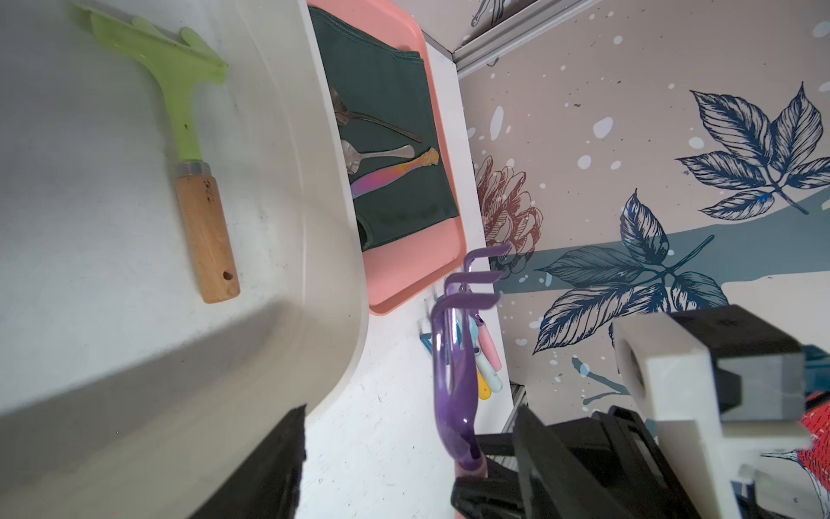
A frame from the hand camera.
What's the along-axis gap between the gripper tips and the light green rake seen at <196, 180>? No need to be exact. Say it as you would aloud.
=> thirteen centimetres
Tell me how to nudge the arm so it's aiming right at the light green rake seen at <196, 180>. No need to be exact. Say it as you would aloud.
=> left by fourteen centimetres; up by four centimetres
How far do the fingertips need to slide left or right to match up with the box seen at <314, 224>? No need to be exact. Say it as you would aloud.
=> left by eight centimetres
What is the depth gap between the gripper fingertips and the box seen at <314, 224>, along the approach direction only? No need to be exact. Say it as you would aloud.
=> sixteen centimetres
